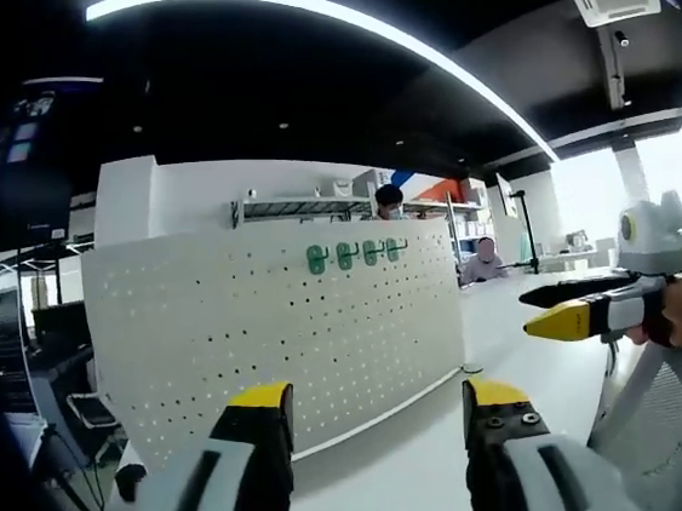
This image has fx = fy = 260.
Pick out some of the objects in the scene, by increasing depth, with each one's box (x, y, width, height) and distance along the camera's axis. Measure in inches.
white pegboard: [82, 219, 382, 247], 10.0 in
green hook: [306, 245, 23, 30], 15.0 in
green hook: [336, 242, 24, 28], 16.2 in
green hook: [362, 240, 23, 26], 17.5 in

